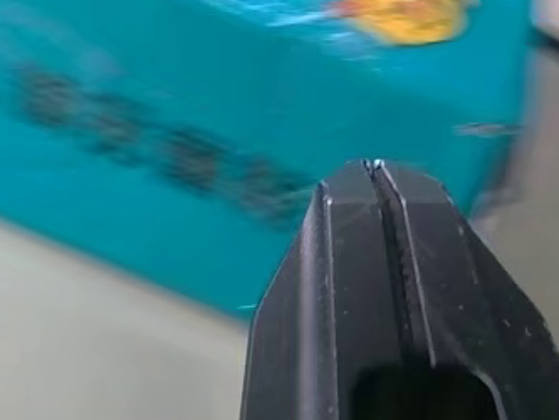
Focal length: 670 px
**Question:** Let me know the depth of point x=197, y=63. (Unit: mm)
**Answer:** 138

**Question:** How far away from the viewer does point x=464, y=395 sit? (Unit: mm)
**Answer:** 61

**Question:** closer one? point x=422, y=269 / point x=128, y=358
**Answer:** point x=422, y=269

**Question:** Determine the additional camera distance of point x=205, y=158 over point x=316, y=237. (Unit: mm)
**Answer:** 81

